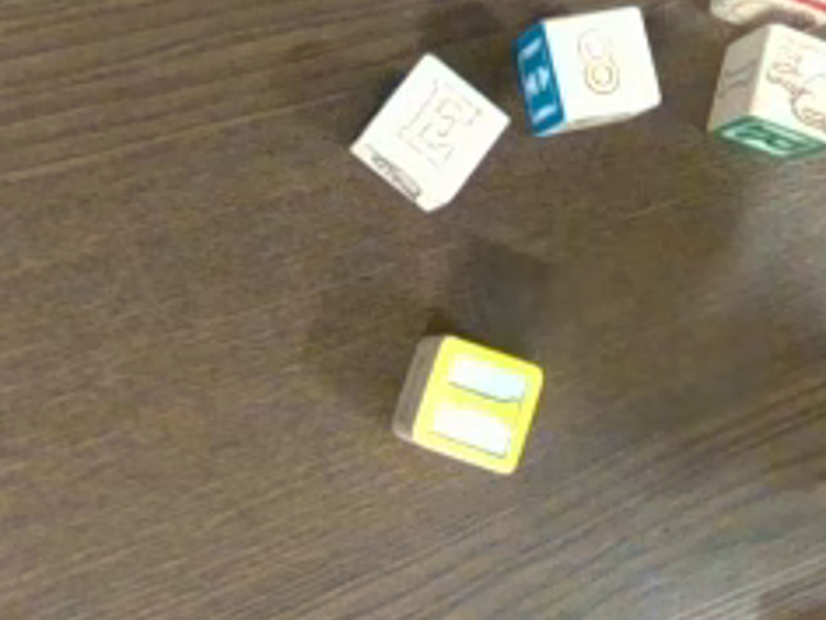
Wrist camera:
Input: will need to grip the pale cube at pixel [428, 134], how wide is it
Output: Approximately 3.0 cm
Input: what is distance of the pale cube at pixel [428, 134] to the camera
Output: Approximately 31.6 cm
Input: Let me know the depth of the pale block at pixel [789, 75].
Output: Approximately 34.4 cm
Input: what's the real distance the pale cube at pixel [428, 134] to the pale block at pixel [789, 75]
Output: Approximately 11.4 cm
